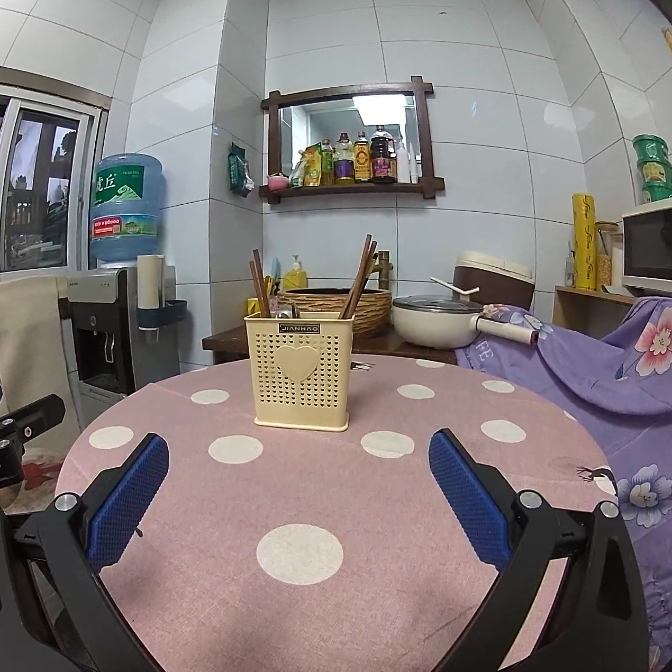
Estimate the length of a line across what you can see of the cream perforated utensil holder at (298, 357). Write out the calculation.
True span ≈ 13.1 cm
Opposite edges: (251, 371), (349, 371)
Span in pixels = 349 - 251 = 98 px
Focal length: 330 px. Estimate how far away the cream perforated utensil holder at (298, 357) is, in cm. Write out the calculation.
Depth = focal length * true span / span in pixels = 330 * 13.1 / 98 = 44.1 cm
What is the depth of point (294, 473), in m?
0.334
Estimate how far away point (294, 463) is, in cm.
35.5
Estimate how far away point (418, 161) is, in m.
1.096
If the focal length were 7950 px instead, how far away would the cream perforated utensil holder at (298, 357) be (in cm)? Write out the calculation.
Depth = focal length * true span / span in pixels = 7950 * 13.1 / 98 = 1062.7 cm
